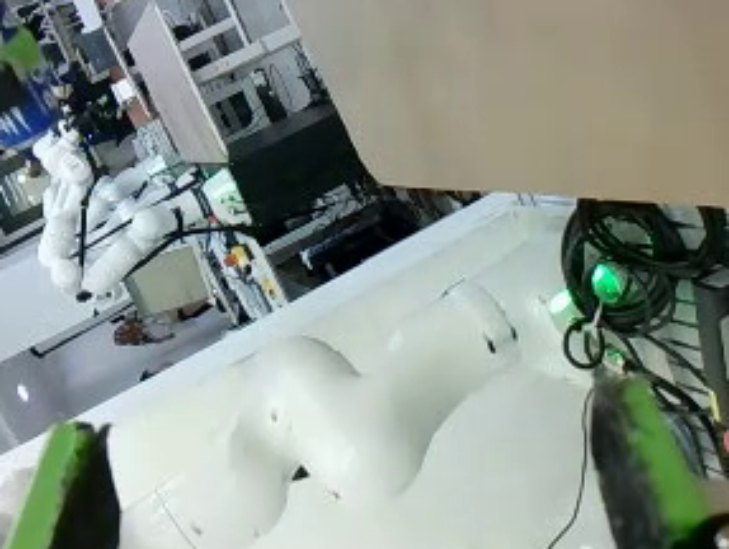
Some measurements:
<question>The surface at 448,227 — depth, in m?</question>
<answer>2.122 m or so.</answer>
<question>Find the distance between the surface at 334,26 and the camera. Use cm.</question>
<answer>It's about 97.2 cm away.</answer>
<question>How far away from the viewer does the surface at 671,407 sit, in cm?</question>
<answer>Close to 91.7 cm.</answer>
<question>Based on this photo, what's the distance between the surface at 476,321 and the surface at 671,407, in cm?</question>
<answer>About 22.5 cm apart.</answer>
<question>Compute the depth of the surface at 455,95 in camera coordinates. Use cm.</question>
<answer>It's 77.9 cm away.</answer>
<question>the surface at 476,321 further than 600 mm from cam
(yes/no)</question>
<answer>Yes.</answer>
